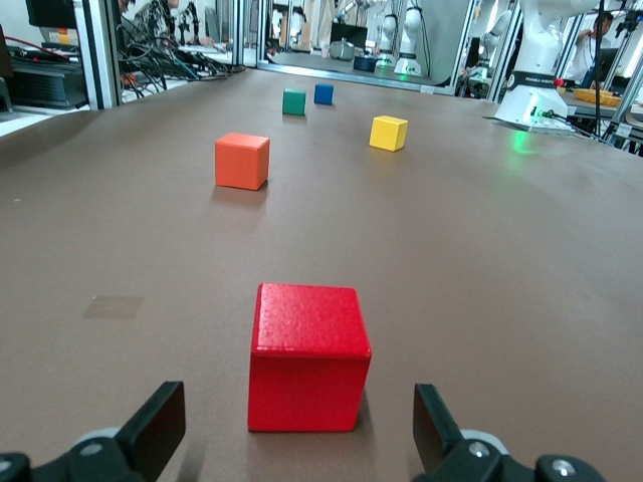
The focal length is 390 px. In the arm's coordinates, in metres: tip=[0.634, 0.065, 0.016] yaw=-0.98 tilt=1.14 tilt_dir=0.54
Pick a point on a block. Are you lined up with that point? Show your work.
Block: pixel (311, 346)
Where the gripper would land if lowered vertically: (300, 392)
Offset right in the image: about 0.003 m
Offset up in the image: about 0.004 m
Image right, in the arm's axes = (cos(yaw), sin(yaw)) = (cos(-0.98), sin(-0.98)) = (0.557, -0.830)
Image up, in the arm's axes = (-sin(yaw), cos(yaw)) = (0.830, 0.557)
Move = offset right * image right + offset up * image up = 0.003 * (0.557, -0.830) + 0.004 * (0.830, 0.557) = (0.005, 0.000) m
Target = tip + move = (0.634, 0.065) + (0.005, 0.000) = (0.639, 0.065) m
Length of the move = sqrt(0.005^2 + 0.000^2) = 0.005 m
Lined up (within 0.02 m)? 0.005 < 0.02, so yes
